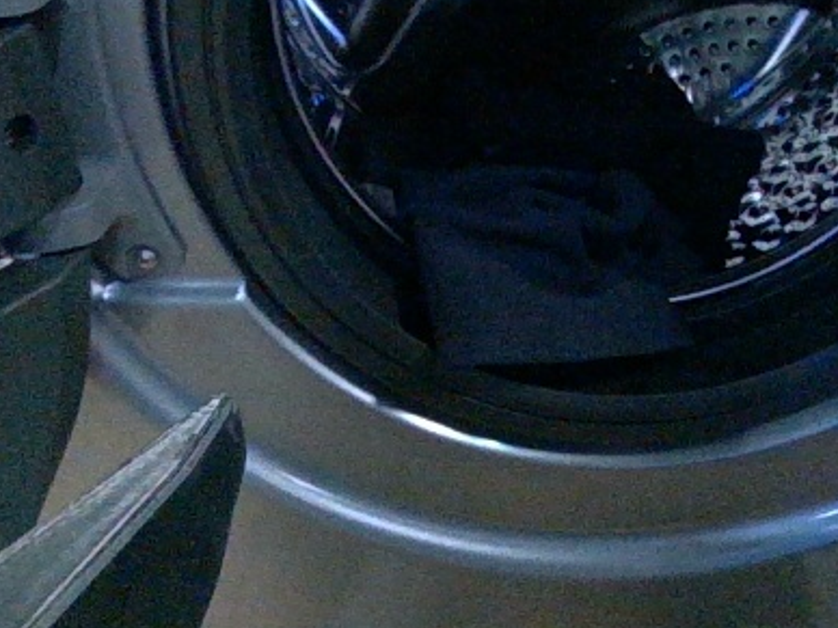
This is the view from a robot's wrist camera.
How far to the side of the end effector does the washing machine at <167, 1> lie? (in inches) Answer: 4.8 in left
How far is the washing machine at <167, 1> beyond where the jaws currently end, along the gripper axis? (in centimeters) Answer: 21.1 cm
